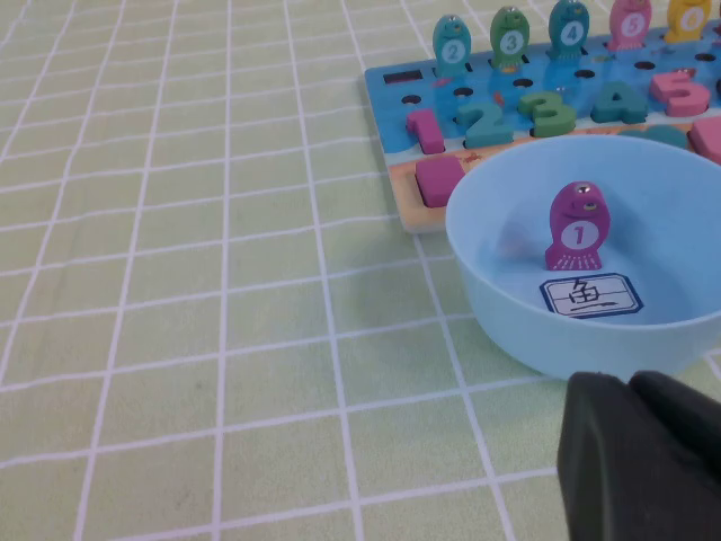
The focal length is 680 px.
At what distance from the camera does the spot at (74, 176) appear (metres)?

0.446 m

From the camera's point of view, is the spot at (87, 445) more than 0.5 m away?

No

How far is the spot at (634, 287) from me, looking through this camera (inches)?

12.3 in

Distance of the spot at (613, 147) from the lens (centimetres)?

31.5 cm

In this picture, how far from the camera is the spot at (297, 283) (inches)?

13.6 in

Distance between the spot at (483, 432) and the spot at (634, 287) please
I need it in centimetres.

10.3 cm

